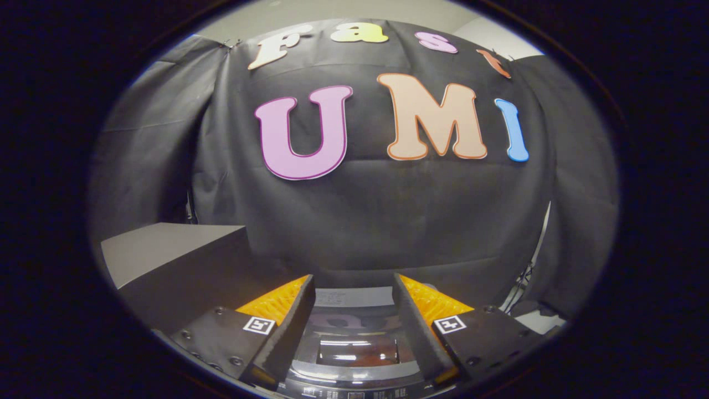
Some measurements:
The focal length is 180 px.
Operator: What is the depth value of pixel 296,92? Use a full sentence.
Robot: The z-distance from the camera to pixel 296,92 is 406 mm.
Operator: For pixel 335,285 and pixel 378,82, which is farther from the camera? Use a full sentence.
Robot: Of pixel 335,285 and pixel 378,82, the more distant from the viewpoint is pixel 335,285.
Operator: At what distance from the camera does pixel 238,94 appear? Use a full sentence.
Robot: In this image, the depth of pixel 238,94 is roughly 412 mm.
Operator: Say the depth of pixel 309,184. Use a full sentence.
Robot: The z-distance from the camera to pixel 309,184 is 484 mm.
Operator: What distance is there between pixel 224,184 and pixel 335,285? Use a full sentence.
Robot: The distance from pixel 224,184 to pixel 335,285 is 545 mm.
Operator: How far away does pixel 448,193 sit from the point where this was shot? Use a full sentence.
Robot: From the lens, pixel 448,193 is about 465 mm away.
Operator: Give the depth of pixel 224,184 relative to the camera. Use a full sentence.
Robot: In camera coordinates, pixel 224,184 has a depth of 487 mm.
